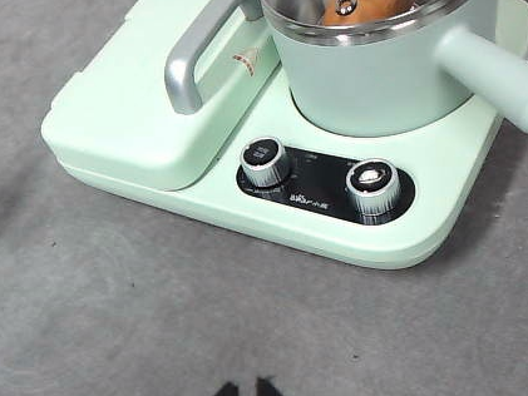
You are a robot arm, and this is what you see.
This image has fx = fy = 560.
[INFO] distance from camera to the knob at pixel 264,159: 40.8 cm
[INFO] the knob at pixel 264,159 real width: 3.2 cm
